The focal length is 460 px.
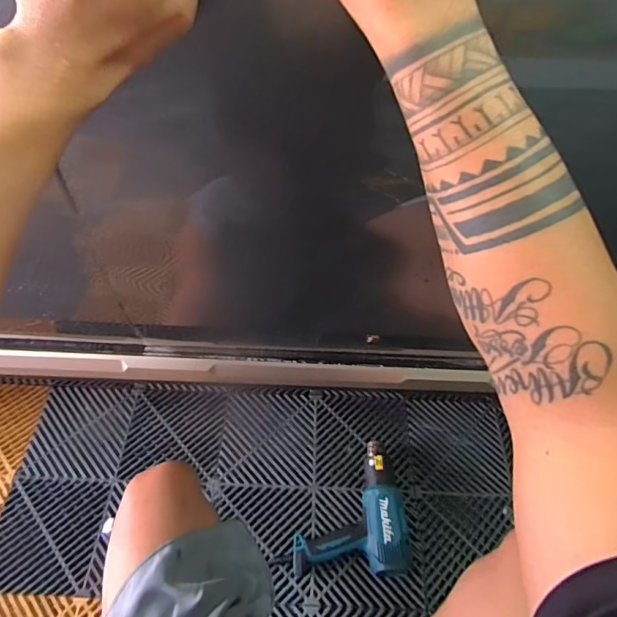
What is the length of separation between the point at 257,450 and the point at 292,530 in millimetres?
178

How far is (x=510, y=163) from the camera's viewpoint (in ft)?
0.678

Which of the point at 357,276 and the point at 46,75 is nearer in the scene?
the point at 46,75

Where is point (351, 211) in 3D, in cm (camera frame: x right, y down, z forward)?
(9.3, -21.0, 100.1)

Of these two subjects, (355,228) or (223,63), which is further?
(355,228)

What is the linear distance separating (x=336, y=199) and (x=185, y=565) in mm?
733

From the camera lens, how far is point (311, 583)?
836mm

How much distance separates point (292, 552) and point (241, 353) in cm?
41.7

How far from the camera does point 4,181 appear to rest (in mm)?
226

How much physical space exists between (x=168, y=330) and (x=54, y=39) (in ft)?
2.692

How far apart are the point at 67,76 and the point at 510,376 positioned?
0.266 meters

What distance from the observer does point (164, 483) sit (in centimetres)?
62.5

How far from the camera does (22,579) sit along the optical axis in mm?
849

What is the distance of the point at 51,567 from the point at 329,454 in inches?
22.33

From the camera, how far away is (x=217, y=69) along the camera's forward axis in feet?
2.872

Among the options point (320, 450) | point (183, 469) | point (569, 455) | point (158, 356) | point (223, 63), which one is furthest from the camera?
point (320, 450)

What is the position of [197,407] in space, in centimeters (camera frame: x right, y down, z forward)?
(-25.4, 22.7, 105.6)

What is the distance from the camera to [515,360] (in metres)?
0.227

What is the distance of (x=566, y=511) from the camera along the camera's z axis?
19.5cm

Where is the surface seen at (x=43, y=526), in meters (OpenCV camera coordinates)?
(-0.518, 0.426, 0.901)

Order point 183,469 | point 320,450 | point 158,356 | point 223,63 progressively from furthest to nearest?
point 320,450 > point 223,63 > point 158,356 > point 183,469

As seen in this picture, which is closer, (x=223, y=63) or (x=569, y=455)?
(x=569, y=455)

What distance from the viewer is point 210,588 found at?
539 millimetres
